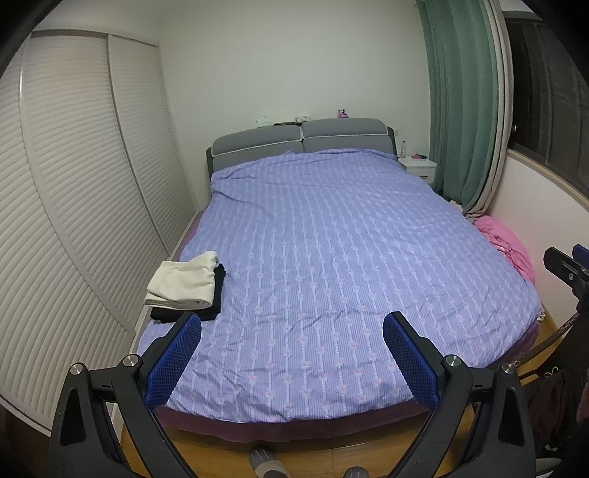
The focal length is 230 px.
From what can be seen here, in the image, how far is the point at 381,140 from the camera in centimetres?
197.2

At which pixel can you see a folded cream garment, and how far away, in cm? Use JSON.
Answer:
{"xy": [182, 281], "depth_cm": 73.6}

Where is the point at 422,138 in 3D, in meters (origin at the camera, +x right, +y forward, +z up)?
(1.606, 2.211, 1.349)

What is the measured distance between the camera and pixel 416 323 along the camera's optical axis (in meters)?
0.61

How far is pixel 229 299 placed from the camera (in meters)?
0.79

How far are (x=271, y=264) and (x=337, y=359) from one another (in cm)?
48.5

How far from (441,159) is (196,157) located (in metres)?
2.79

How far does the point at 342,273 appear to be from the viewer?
833mm

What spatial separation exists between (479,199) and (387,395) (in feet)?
6.39

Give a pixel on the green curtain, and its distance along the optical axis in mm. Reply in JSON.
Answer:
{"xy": [460, 103], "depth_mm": 1347}

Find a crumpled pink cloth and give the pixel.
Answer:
[506,246]

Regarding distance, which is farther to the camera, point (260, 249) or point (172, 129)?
point (172, 129)

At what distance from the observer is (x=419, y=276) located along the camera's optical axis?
0.77 meters

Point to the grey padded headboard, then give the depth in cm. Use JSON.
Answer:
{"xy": [301, 142], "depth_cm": 198.8}

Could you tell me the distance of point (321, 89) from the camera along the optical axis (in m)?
1.94

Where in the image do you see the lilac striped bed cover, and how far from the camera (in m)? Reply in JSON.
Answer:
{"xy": [331, 257], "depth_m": 0.915}

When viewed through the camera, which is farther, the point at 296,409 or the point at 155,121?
the point at 155,121

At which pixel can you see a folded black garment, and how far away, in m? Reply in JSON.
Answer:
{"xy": [217, 293], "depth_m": 0.759}

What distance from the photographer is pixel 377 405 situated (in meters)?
0.41

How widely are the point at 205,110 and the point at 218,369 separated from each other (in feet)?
8.14

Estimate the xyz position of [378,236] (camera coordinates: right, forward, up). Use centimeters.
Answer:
(40.3, 99.7, 5.4)

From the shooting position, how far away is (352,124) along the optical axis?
1975 mm

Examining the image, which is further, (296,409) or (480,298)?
(480,298)
